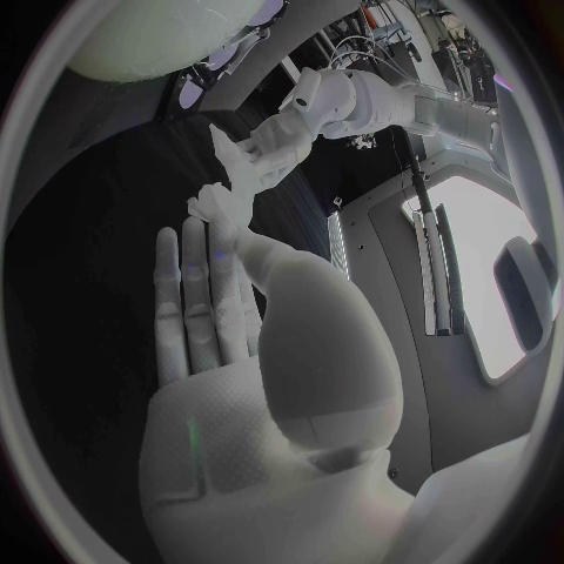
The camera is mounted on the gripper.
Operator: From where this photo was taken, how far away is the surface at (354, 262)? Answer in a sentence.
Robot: As far as I can tell, the surface at (354, 262) is 2.02m from the camera.
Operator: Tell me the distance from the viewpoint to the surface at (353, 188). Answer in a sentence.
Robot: Looking through the camera, the surface at (353, 188) is about 2.57m away.
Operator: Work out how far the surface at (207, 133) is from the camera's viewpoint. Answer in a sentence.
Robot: The distance from the camera to the surface at (207, 133) is 0.73m.
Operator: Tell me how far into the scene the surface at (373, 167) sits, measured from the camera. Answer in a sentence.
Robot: Relative to the camera, the surface at (373, 167) sits at a depth of 2.18m.
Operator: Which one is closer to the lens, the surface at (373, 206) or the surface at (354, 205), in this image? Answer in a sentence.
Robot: Looking at the surface at (373, 206) and the surface at (354, 205), the camera sits closer to the surface at (373, 206).
